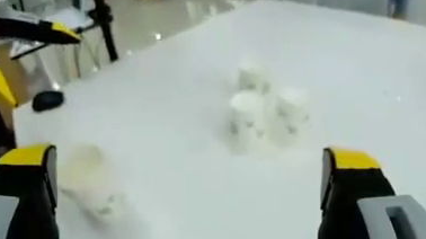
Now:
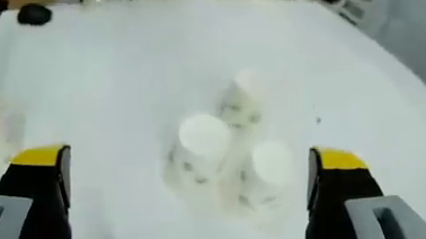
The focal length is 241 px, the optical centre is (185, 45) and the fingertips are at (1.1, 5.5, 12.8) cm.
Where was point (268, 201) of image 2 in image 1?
[306, 119]
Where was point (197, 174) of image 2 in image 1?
[256, 127]
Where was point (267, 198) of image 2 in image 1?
[305, 117]
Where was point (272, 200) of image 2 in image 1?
[308, 118]
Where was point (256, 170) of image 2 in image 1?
[289, 102]
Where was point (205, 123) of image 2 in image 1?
[244, 95]
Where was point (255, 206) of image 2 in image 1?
[299, 128]
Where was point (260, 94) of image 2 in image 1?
[262, 70]
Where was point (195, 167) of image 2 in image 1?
[254, 122]
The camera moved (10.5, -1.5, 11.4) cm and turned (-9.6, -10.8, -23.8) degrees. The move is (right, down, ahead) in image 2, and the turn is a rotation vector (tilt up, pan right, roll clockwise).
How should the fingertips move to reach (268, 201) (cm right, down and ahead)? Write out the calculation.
In image 1: (306, 119)
Lens distortion: too large to triangulate
Depth ~ 18.7 cm
Right of the camera ~ 8.0 cm
Down from the camera ~ 15.1 cm
Offset = (right, down, depth) - fingertips = (8.0, 15.1, 18.7) - (1.1, 5.5, 12.8) = (6.9, 9.6, 5.9) cm
Between the fingers? no
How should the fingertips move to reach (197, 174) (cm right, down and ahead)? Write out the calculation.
In image 1: (256, 127)
Lens distortion: large, but it mostly cancels out here
Without the rotation = (256, 127) rotated by (9.6, 10.8, 23.8) degrees = (270, 119)
Disparity in x = 270 - 197 = 73 px
Pixels from centre = 270 - 185 = 85 px
Depth = (focal length * move right - pixels from centre * move ahead) / disparity = (241 * 10.5 - 85 * 11.4) / 73 = (2530.5 - 969) / 73 = 1561.5 / 73 = 21.4 cm
Right of the camera ~ 1.2 cm
Down from the camera ~ 12.8 cm
Offset = (right, down, depth) - fingertips = (1.2, 12.8, 21.4) - (1.1, 5.5, 12.8) = (0.1, 7.3, 8.6) cm
Between the fingers? no
